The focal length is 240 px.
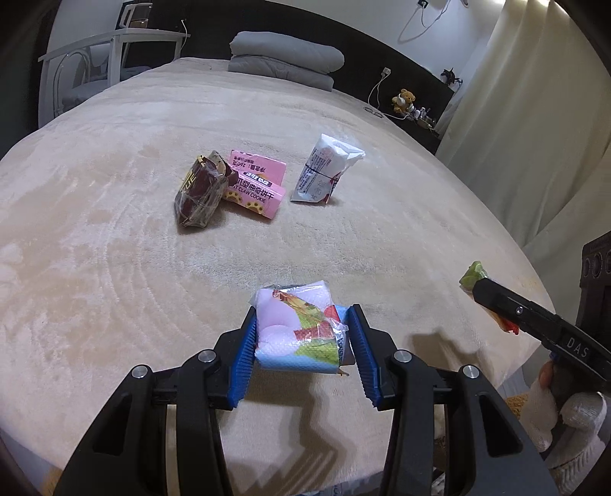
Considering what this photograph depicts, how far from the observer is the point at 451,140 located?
158.2 centimetres

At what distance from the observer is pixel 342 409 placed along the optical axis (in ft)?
0.457

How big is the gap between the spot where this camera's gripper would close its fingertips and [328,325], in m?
0.030

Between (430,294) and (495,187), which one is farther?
(495,187)

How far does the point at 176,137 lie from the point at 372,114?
1.350 m

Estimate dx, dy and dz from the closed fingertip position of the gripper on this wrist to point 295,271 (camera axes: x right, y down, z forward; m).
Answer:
(-0.010, -0.021, 0.066)

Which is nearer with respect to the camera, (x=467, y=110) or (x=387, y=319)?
(x=387, y=319)

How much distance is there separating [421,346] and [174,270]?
0.225 m

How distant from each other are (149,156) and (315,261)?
0.739 feet

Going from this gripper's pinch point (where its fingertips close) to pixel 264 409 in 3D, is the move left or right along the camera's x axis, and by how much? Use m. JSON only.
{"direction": "left", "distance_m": 0.026}

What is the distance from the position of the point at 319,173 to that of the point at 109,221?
0.688 ft

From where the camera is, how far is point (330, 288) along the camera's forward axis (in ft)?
0.652

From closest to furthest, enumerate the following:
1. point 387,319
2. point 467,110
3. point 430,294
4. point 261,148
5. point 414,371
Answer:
point 414,371 < point 387,319 < point 430,294 < point 261,148 < point 467,110

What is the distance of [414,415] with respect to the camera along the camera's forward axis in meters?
0.050

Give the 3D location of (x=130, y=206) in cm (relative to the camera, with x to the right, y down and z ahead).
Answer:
(-16.3, -4.5, 16.9)

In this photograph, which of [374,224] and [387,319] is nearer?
[387,319]

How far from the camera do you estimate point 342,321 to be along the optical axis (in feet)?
0.373

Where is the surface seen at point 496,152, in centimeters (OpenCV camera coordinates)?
(133.9, -72.7, 114.6)

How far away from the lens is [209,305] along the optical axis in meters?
0.153

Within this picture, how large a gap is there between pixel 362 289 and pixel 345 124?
1.638ft

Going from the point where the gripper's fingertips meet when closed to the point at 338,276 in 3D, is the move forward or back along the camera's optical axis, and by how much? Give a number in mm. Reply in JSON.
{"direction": "forward", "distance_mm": 77}

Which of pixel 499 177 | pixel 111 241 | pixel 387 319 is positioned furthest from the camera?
pixel 499 177

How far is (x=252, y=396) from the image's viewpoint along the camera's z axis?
0.412 ft

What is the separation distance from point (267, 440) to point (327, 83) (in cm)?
157.9

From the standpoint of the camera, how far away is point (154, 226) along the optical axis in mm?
170

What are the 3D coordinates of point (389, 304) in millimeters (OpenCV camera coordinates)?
(79, 48, 212)

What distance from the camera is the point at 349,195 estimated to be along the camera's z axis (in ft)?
0.955
